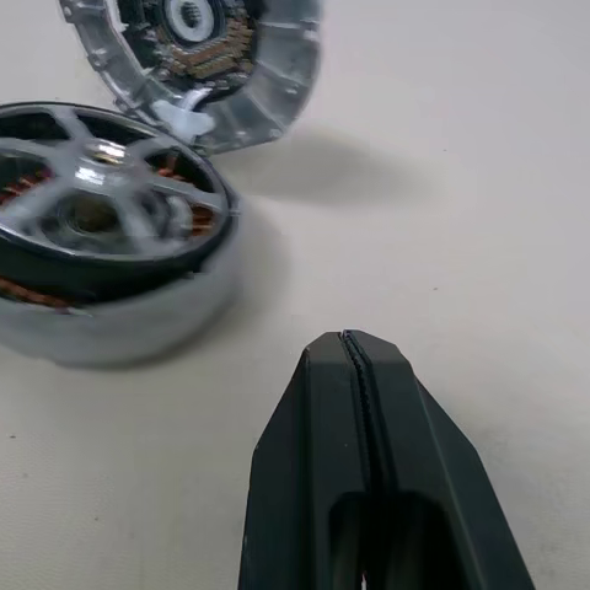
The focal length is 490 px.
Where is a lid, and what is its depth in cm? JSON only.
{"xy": [268, 86], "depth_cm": 18.2}
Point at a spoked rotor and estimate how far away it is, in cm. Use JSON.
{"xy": [82, 184], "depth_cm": 14.3}
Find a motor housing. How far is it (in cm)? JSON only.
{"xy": [101, 325], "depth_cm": 13.8}
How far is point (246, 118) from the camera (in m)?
0.187
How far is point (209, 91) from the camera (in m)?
0.184
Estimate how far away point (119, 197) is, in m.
0.145
